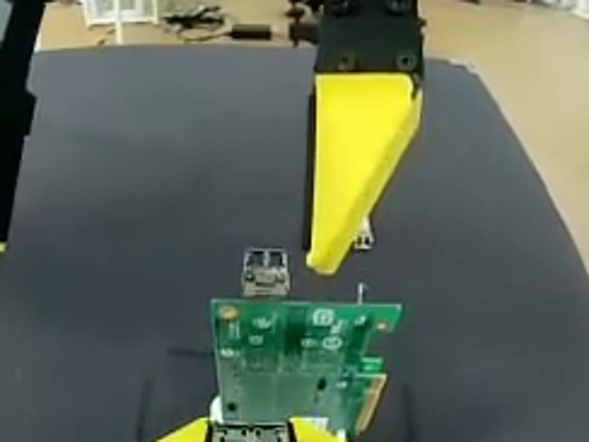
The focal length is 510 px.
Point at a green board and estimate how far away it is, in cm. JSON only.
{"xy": [293, 358], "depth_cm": 19.1}
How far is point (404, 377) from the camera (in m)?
0.312
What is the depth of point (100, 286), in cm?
36.2
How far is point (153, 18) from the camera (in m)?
2.758
